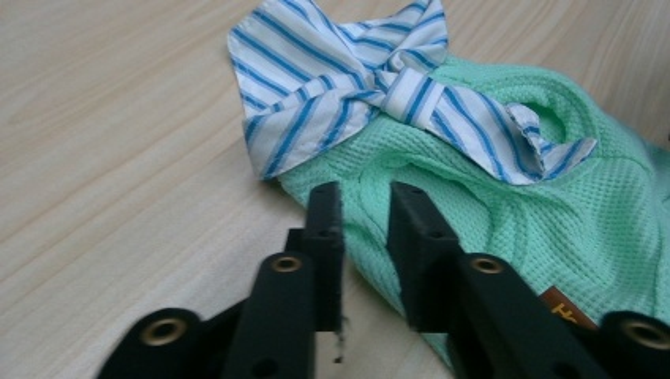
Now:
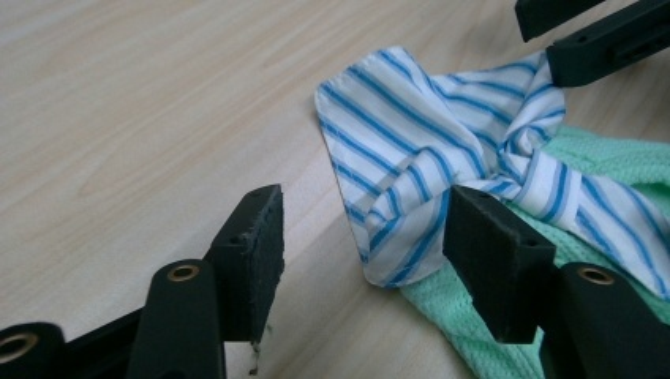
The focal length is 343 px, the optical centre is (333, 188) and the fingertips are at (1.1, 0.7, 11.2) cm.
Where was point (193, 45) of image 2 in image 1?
[125, 2]
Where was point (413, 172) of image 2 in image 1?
[300, 91]
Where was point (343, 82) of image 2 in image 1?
[250, 25]
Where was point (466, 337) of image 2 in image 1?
[350, 223]
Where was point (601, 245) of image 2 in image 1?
[449, 137]
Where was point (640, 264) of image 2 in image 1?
[482, 152]
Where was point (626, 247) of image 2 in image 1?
[470, 138]
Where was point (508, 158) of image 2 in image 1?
[380, 75]
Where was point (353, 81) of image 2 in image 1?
[257, 23]
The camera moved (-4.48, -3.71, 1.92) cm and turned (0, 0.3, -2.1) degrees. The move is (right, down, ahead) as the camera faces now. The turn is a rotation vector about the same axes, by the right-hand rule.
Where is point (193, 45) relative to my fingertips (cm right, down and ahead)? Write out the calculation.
Same point in image 1: (125, 2)
Lens distortion: small
Without the rotation = (125, 2) rotated by (0, -0.3, 2.1) degrees = (130, -6)
Parallax in x = 130 - 193 = -63 px
Pixels from centre = 130 - 333 = -203 px
Depth = (focal length × move right - pixels from centre × move ahead) / parallax = (343 × (-4.48) - (-203) × 1.92) / (-63) = (-1536.64 - (-389.76)) / (-63) = -1146.88 / (-63) = 18.2 cm
Right of the camera = (x - centre x) × depth / focal length = (193 - 333) × 18.2 / 343 = -7.4 cm
Down from the camera = (y - centre y) × depth / focal length = (45 - 188) × 18.2 / 343 = -7.6 cm
Offset = (right, down, depth) - fingertips = (-7.4, -7.6, 18.2) - (1.1, 0.7, 11.2) = (-8.5, -8.3, 7.0) cm
Between the fingers? no
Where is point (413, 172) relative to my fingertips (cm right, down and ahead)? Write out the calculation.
Same point in image 1: (300, 91)
Lens distortion: small
Without the rotation = (300, 91) rotated by (0, -0.3, 2.1) degrees = (302, 90)
Parallax in x = 302 - 413 = -111 px
Pixels from centre = 302 - 333 = -31 px
Depth = (focal length × move right - pixels from centre × move ahead) / parallax = (343 × (-4.48) - (-31) × 1.92) / (-111) = (-1536.64 - (-59.52)) / (-111) = -1477.12 / (-111) = 13.3 cm
Right of the camera = (x - centre x) × depth / focal length = (413 - 333) × 13.3 / 343 = 3.1 cm
Down from the camera = (y - centre y) × depth / focal length = (172 - 188) × 13.3 / 343 = -0.6 cm
Offset = (right, down, depth) - fingertips = (3.1, -0.6, 13.3) - (1.1, 0.7, 11.2) = (2.0, -1.3, 2.1) cm
Between the fingers? no
